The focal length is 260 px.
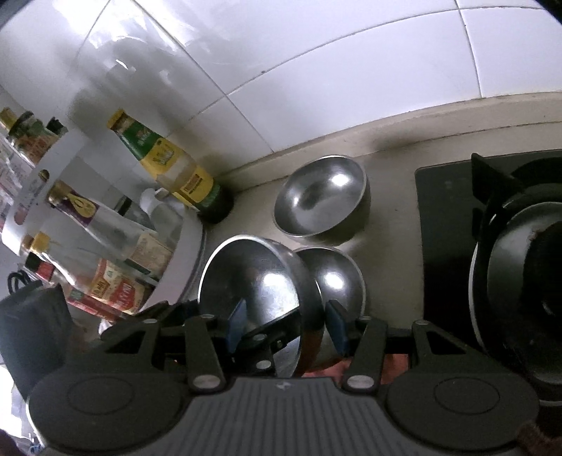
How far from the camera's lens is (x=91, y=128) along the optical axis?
1.300 feet

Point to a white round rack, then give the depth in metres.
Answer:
(183, 252), 0.390 metres

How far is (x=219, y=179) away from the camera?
46.5cm

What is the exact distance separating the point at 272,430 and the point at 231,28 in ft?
1.138

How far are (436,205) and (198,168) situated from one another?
351 millimetres

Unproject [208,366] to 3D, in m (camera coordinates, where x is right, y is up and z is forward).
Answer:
(-0.020, -0.033, 0.062)

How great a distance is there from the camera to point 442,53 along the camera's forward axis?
193 mm

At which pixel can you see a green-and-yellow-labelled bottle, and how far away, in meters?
(175,168), 0.371 meters

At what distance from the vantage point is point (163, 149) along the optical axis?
0.351 metres

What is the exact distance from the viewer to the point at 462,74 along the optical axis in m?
0.203

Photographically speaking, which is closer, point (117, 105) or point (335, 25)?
point (335, 25)

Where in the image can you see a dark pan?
(520, 281)

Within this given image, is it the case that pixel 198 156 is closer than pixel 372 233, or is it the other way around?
pixel 372 233

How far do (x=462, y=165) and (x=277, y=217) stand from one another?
0.734ft

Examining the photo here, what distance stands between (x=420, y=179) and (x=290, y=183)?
0.153 metres

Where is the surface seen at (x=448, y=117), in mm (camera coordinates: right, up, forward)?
(206, 154, 249)

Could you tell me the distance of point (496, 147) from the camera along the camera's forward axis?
0.726 ft

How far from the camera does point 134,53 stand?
0.844ft

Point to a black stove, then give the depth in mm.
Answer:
(453, 224), 216 mm

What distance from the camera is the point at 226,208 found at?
452mm

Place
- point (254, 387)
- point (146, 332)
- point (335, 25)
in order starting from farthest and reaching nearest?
point (335, 25)
point (146, 332)
point (254, 387)
